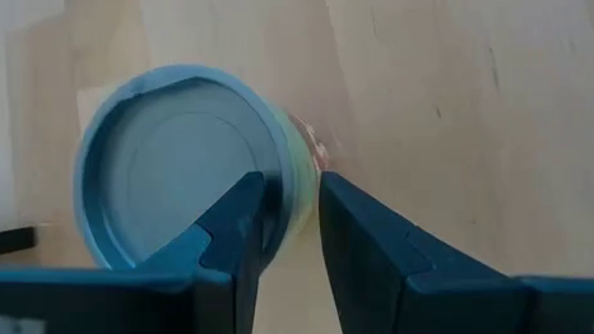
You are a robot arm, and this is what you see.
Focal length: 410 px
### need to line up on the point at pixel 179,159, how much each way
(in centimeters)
3.2 left and 0.1 up

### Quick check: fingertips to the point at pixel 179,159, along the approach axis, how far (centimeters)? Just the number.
1.6

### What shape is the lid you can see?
It is round, with a raised rim.

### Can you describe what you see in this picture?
A container with a blue-grey lid stands on a pale wooden surface, with my dark gripper fingers close to its side.

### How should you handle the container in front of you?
I should grip it gently by its sides and keep it upright in case it has something inside.

